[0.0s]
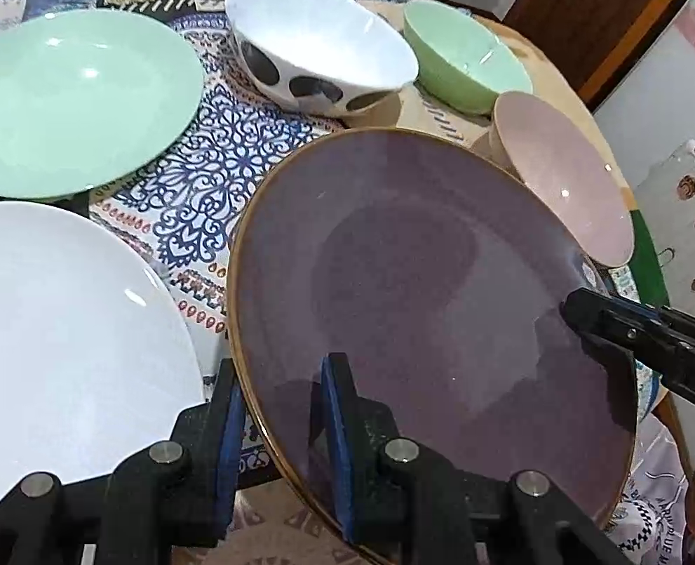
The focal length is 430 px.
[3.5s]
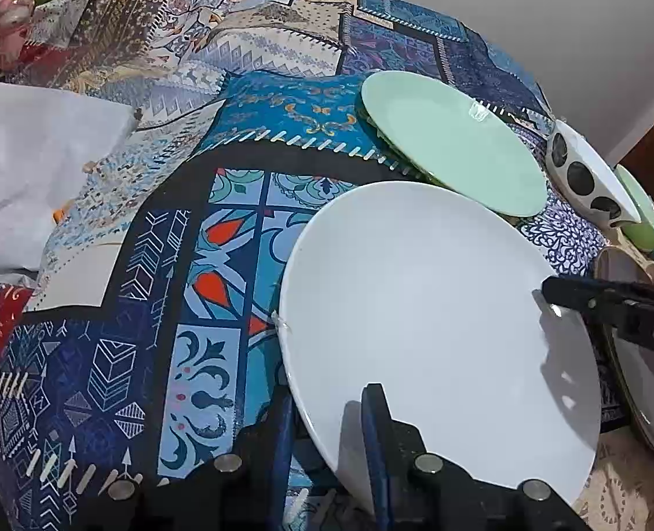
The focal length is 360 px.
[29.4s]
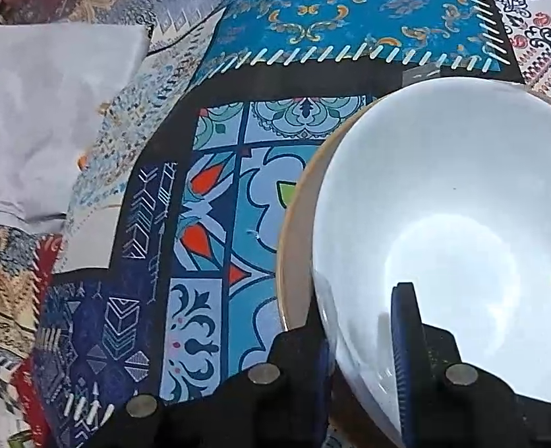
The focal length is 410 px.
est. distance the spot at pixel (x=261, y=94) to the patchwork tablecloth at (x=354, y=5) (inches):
4
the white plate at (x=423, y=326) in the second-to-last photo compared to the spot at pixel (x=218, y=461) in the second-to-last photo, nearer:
spot at pixel (x=218, y=461) in the second-to-last photo
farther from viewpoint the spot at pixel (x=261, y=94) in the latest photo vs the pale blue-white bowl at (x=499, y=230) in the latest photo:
spot at pixel (x=261, y=94) in the latest photo
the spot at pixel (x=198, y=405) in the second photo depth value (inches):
5
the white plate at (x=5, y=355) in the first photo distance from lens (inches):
6
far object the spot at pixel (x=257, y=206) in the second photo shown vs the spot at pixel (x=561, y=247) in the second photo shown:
spot at pixel (x=561, y=247) in the second photo shown
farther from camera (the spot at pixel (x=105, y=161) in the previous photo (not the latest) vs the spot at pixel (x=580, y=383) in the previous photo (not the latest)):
spot at pixel (x=105, y=161) in the previous photo (not the latest)
